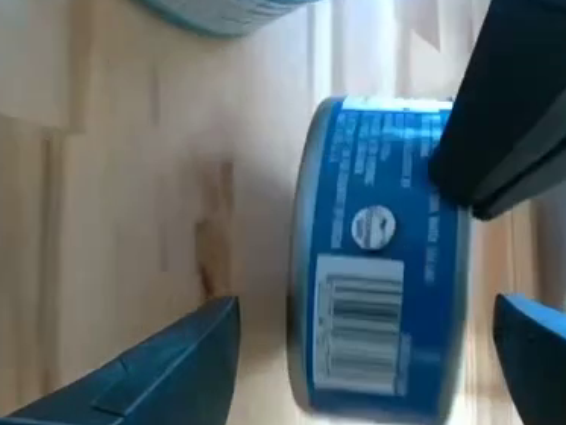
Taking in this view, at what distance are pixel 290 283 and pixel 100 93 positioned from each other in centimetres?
6.5

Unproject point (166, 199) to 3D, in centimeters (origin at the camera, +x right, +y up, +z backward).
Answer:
(-3.0, 0.3, -13.2)

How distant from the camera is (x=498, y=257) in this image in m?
0.277

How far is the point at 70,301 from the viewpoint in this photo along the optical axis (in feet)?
0.370

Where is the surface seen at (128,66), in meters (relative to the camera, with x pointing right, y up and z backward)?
(-0.038, 0.037, -0.129)

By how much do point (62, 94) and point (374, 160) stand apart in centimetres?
7.2

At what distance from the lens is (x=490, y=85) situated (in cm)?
8.8

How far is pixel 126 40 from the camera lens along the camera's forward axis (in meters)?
0.129

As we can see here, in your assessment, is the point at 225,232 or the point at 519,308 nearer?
the point at 519,308

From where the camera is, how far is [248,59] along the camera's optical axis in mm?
157

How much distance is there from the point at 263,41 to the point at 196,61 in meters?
0.029

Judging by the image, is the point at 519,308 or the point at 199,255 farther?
the point at 199,255

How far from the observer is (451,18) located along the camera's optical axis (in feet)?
0.867

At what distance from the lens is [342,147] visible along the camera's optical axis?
0.103m

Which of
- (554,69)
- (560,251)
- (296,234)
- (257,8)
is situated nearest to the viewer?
(554,69)

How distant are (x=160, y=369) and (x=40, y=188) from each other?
6.0 centimetres

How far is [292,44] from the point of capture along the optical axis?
172 mm
